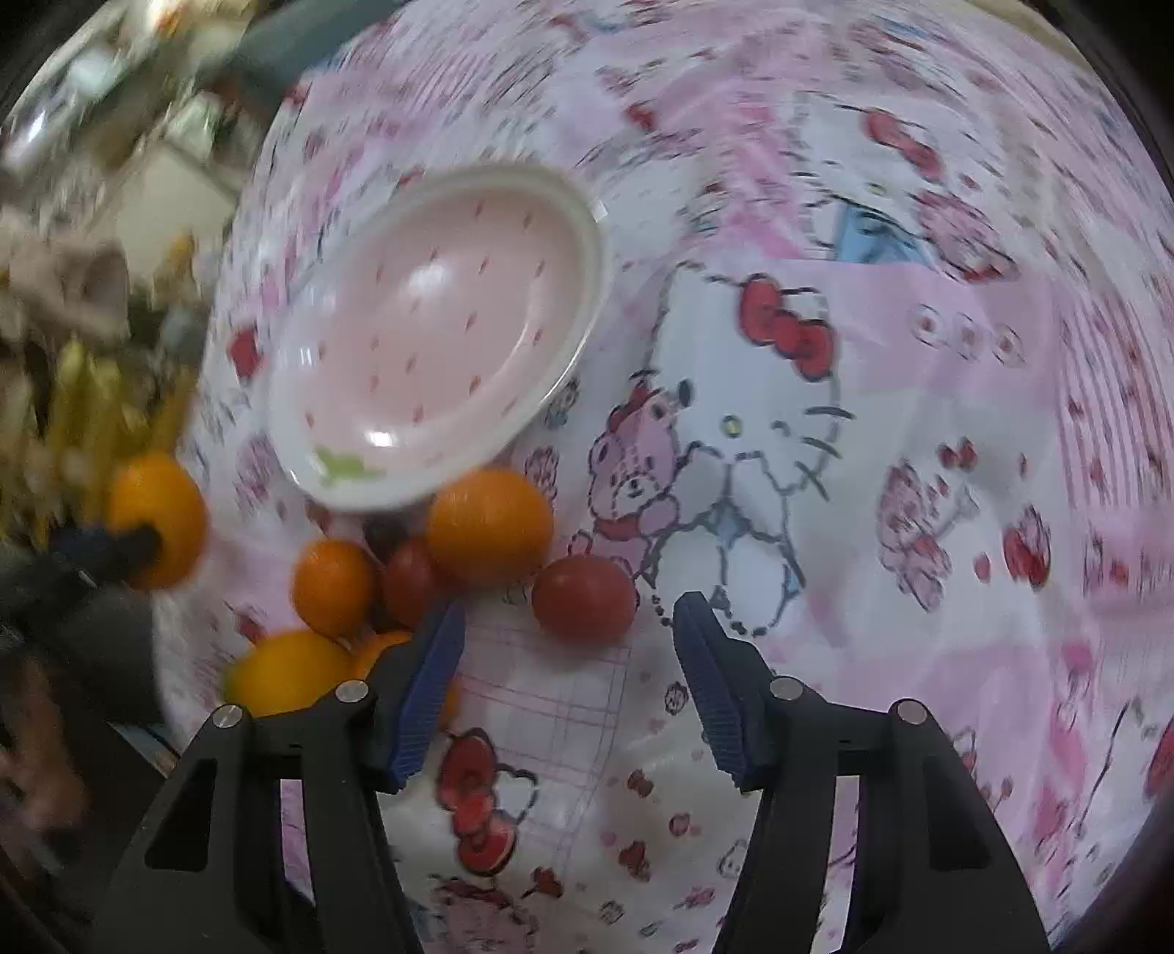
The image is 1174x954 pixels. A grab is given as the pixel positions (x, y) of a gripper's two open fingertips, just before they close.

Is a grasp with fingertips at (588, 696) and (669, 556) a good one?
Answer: No

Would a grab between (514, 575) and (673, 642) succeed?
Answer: No

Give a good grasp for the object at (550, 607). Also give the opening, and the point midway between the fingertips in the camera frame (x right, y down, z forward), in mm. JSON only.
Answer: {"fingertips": [[514, 646], [672, 542]], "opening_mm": 67, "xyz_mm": [7, 37, 149]}

